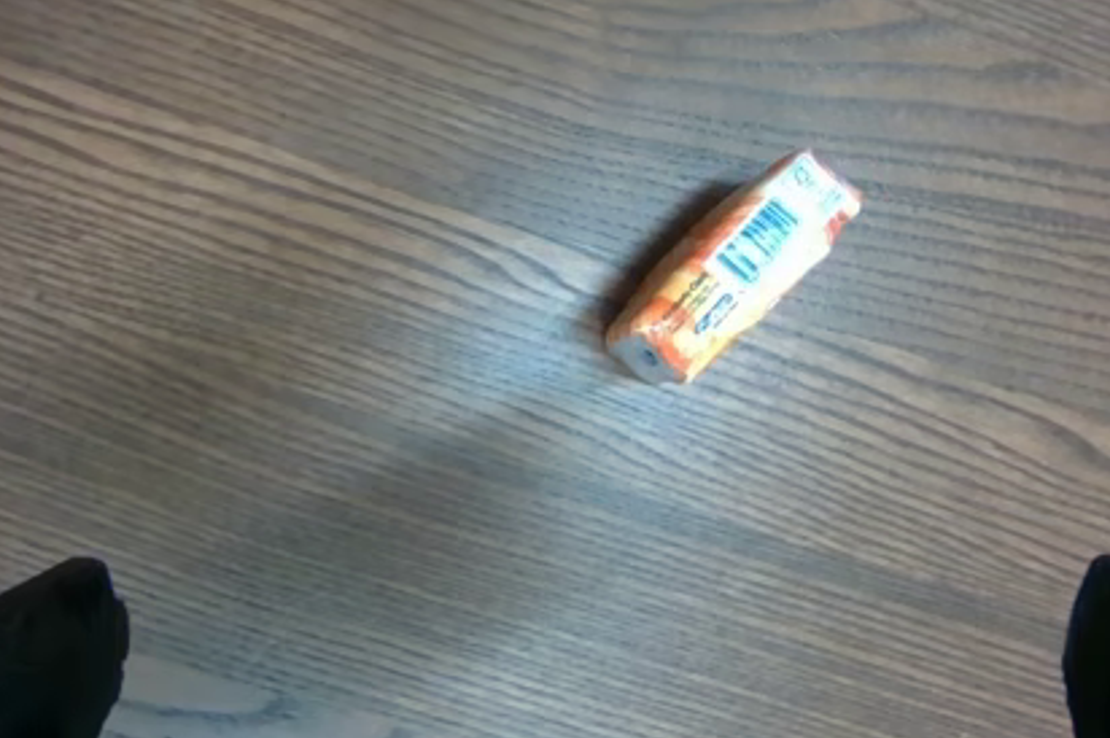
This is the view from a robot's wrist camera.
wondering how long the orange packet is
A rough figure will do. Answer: about 0.08 m
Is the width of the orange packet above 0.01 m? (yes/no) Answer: yes
